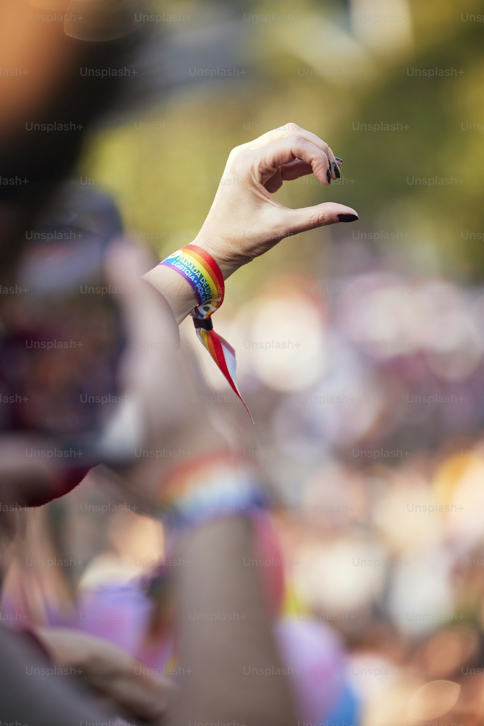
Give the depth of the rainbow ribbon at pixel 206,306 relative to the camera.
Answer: approximately 81.4 centimeters
